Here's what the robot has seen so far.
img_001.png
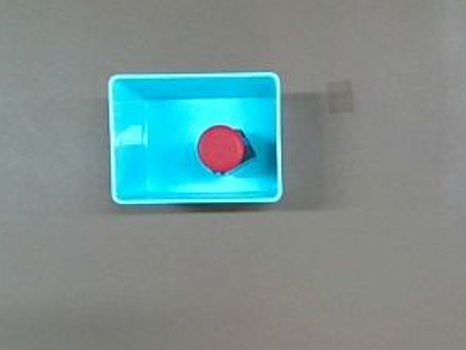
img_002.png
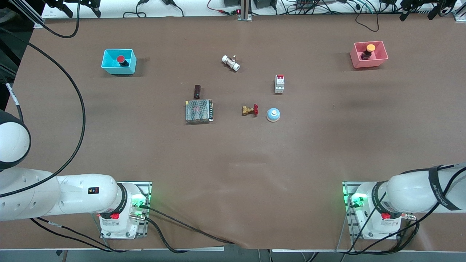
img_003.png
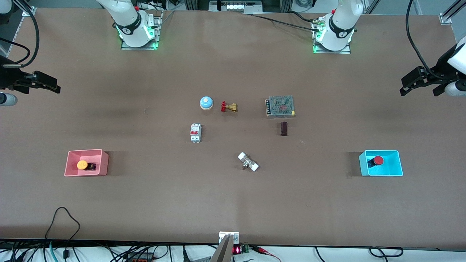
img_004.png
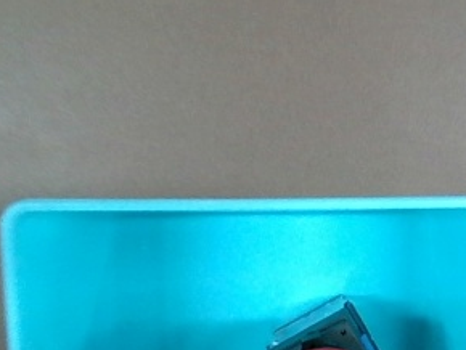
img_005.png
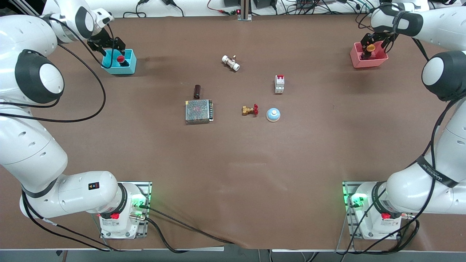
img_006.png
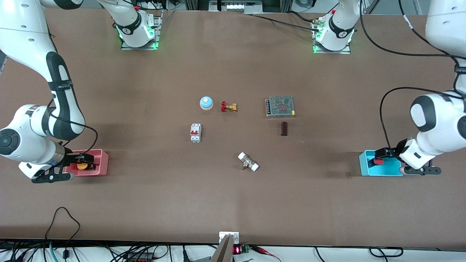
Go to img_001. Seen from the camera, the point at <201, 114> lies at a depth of 61.4 cm.
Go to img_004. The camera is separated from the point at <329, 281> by 24.9 cm.
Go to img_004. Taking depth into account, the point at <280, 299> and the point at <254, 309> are 1.1 cm apart.
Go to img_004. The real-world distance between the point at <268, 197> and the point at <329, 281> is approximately 4.3 cm.
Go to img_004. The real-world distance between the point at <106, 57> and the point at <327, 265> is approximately 12.0 cm.
